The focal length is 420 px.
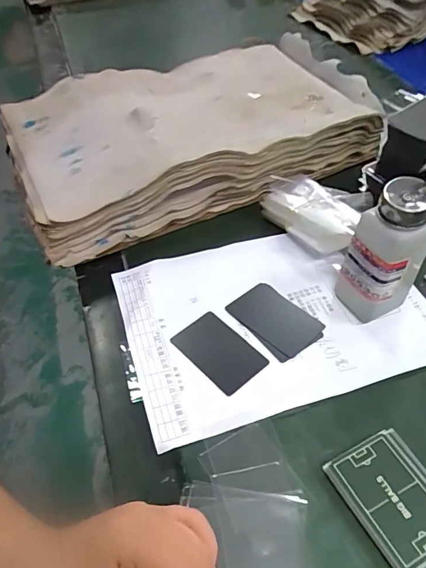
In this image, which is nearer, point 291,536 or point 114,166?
point 291,536

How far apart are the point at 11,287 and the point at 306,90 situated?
1.31 metres

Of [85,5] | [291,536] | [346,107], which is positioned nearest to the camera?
[291,536]

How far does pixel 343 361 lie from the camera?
38.5cm

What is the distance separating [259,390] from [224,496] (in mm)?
95

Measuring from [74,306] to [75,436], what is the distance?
1.603 feet

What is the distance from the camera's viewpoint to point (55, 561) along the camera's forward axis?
0.21 metres

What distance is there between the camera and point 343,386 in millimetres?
368

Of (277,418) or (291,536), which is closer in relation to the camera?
(291,536)

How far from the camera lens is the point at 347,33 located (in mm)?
908

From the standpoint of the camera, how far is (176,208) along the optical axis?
504mm

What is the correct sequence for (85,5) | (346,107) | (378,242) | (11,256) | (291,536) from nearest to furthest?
1. (291,536)
2. (378,242)
3. (346,107)
4. (85,5)
5. (11,256)

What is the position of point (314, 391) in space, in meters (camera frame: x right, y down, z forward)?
(0.089, 0.096, 0.363)

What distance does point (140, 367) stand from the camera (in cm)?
38.4

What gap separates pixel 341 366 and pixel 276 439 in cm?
9.7

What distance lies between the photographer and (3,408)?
3.988ft

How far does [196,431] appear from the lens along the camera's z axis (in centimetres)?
34.1

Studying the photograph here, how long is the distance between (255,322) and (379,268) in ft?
0.41

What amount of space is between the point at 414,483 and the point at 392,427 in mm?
49

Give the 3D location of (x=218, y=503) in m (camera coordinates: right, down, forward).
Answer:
(0.004, 0.167, 0.303)

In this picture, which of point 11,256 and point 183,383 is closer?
point 183,383

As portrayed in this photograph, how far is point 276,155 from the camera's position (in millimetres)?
520

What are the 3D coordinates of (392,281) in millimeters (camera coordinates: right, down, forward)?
(159, 0, 376)
